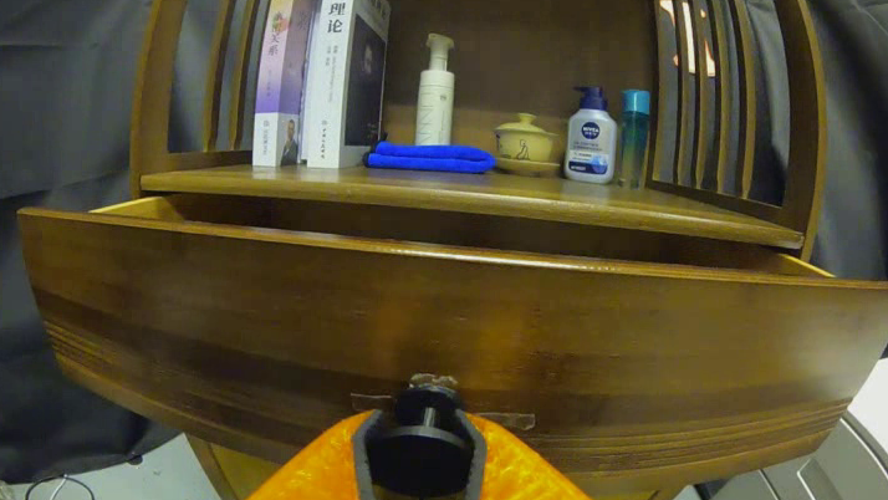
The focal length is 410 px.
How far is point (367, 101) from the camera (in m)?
0.439
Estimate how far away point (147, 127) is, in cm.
27.0
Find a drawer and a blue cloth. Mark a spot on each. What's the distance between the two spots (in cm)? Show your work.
Drawer: at (246, 312), depth: about 15.6 cm
Blue cloth: at (445, 157), depth: about 42.2 cm
Offset in the image plane: about 17.5 cm
Depth offset = 42.2 - 15.6 = 26.6 cm
Total distance = sqrt(offset in the image plane^2 + depth offset^2) = sqrt(17.5^2 + 26.6^2) = 31.8 cm
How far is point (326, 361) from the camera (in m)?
0.161
